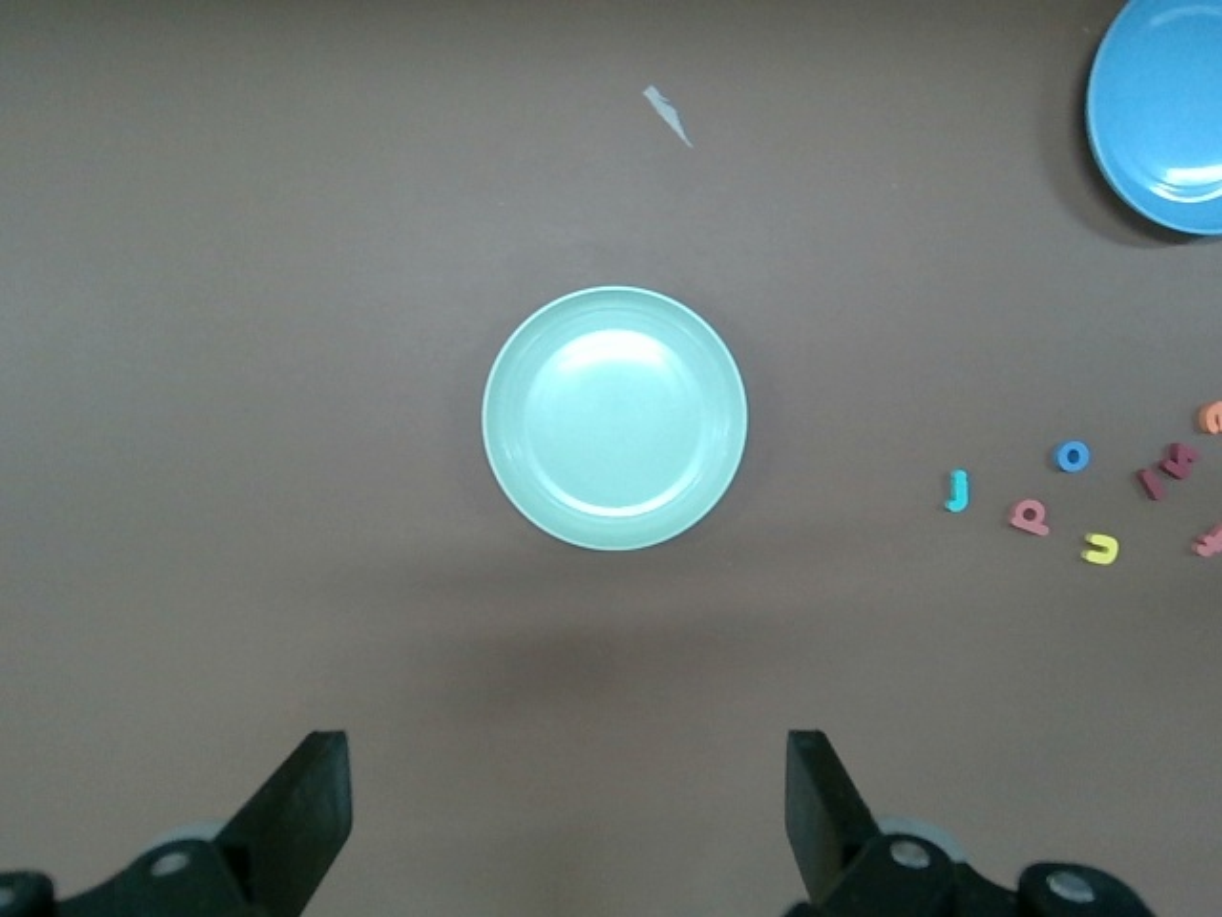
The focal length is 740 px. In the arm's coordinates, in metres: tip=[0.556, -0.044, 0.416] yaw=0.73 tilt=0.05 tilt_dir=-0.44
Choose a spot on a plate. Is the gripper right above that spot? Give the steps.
Plate: at (613, 396)
Spot straight below the gripper: (594, 477)
Gap right in the picture ≈ 0.017 m
Gap up in the picture ≈ 0.061 m
Picture right, in the arm's axes = (cos(yaw), sin(yaw)) = (cos(0.73), sin(0.73)) = (0.745, 0.667)
Picture up, in the arm's axes = (-sin(yaw), cos(yaw)) = (-0.667, 0.745)
Move = gap right · picture right + gap up · picture up = 0.017 · (0.745, 0.667) + 0.061 · (-0.667, 0.745) = (-0.028, 0.057) m
New position = tip + move = (0.556, -0.044) + (-0.028, 0.057) = (0.528, 0.013) m
Length of the move = √((-0.028)² + 0.057²) = 0.064 m
Lined up (within 0.02 m)? 0.064 ≥ 0.02, so no
